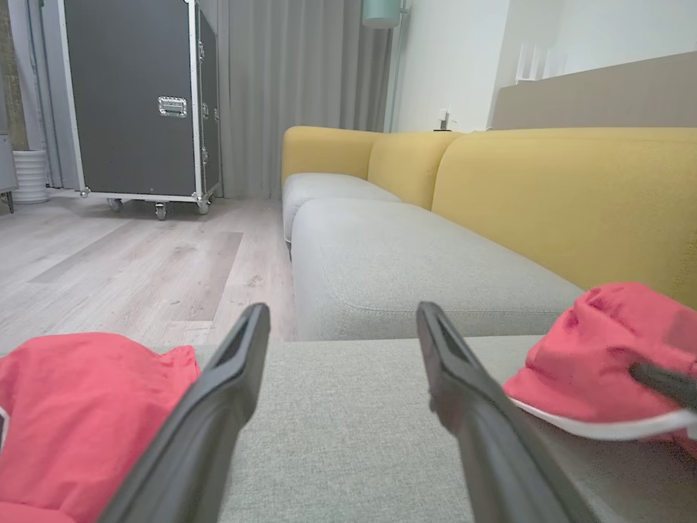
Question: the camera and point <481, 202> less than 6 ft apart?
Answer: yes

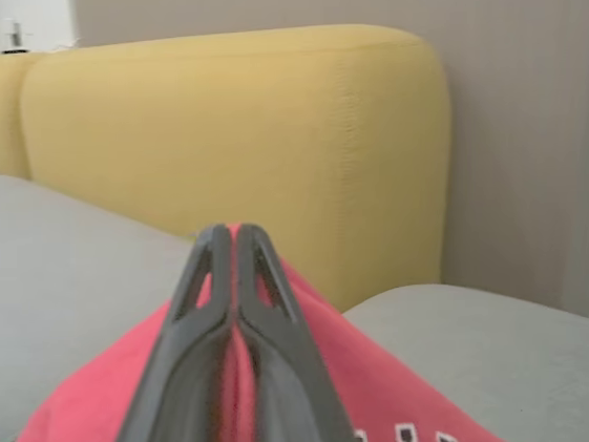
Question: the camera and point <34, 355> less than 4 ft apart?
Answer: yes

